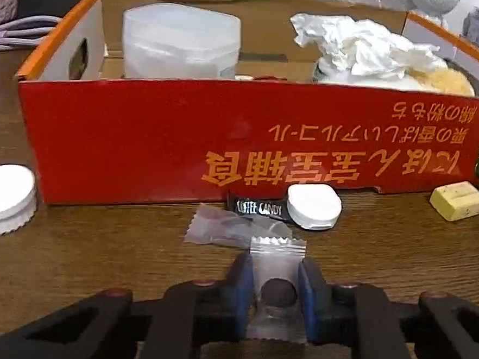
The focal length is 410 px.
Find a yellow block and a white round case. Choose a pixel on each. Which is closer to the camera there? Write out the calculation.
Yellow block: at (457, 202), depth ≈ 22.8 cm
White round case: at (313, 207), depth ≈ 20.7 cm
Depths: 20.7 < 22.8
Closer to the camera: white round case
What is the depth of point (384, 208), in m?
0.234
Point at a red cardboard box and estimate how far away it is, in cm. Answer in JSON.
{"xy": [180, 138], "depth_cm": 18.7}
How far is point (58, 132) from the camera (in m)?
0.170
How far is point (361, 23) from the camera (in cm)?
27.0
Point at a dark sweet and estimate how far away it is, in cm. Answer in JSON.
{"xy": [277, 291], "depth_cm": 13.4}
